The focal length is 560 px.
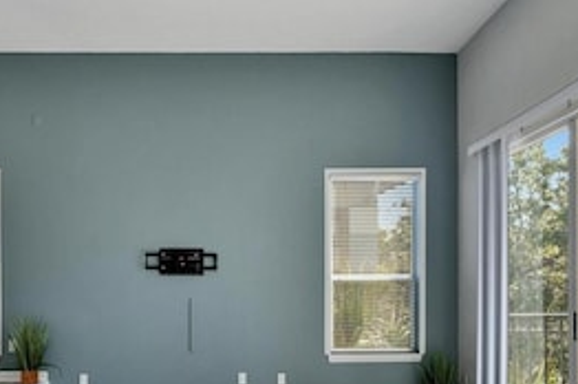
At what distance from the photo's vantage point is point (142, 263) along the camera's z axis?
5550 mm

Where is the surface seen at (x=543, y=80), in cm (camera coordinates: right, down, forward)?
(178, -75, 420)

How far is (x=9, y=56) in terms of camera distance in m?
5.78

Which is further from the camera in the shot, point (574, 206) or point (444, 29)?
point (444, 29)

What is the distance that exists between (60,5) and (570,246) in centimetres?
432

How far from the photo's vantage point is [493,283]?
4808mm

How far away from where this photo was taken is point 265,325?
5509 mm

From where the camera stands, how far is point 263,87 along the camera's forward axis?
5863 millimetres

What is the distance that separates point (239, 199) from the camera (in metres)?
5.69

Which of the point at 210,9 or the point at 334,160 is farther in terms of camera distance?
the point at 334,160

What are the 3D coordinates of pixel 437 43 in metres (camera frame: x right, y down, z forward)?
(1.41, -1.39, 5.73)

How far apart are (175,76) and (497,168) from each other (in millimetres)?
3212

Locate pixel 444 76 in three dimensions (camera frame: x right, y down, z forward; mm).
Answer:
(1555, -1131, 5992)

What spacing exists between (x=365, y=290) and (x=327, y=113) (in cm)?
183

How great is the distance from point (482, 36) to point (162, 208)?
340 cm

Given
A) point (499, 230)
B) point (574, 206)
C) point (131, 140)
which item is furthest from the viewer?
point (131, 140)

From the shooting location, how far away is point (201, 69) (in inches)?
230

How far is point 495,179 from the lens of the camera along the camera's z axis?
496 cm

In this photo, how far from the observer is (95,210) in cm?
561

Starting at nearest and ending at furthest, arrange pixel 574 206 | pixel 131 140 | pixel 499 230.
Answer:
pixel 574 206 < pixel 499 230 < pixel 131 140

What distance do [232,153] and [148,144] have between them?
86 centimetres

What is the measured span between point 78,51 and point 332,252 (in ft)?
10.7

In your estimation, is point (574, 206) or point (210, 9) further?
point (210, 9)
